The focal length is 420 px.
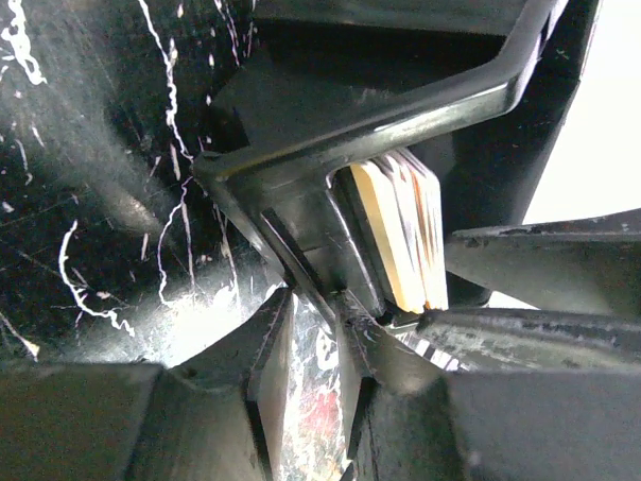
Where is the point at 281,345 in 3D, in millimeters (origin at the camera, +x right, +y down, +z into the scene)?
(-10, 28, 110)

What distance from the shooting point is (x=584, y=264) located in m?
0.11

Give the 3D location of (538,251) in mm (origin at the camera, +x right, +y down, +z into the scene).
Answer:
(60, 3, 114)

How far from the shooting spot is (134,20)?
0.302ft

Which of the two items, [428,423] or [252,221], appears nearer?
[428,423]

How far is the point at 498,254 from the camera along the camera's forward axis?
12.1 centimetres

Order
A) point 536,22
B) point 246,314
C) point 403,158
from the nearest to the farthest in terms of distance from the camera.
point 536,22
point 403,158
point 246,314

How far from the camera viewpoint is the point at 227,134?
11.8cm

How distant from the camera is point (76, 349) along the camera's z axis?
0.343ft

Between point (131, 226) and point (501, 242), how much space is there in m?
0.10

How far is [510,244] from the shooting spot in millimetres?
116

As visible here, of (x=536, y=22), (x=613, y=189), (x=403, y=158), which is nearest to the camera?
(x=536, y=22)

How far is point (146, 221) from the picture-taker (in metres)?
0.11

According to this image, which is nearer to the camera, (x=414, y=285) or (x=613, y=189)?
(x=414, y=285)

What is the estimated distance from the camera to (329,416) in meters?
0.29

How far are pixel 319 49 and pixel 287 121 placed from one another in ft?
0.09

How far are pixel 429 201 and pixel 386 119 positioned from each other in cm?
3.9

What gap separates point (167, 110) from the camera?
0.349ft

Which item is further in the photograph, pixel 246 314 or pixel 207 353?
pixel 246 314

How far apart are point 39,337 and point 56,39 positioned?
0.214ft

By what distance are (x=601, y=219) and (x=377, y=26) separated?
7.7cm

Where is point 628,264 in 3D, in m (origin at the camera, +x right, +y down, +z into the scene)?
(0.079, 0.006, 0.106)
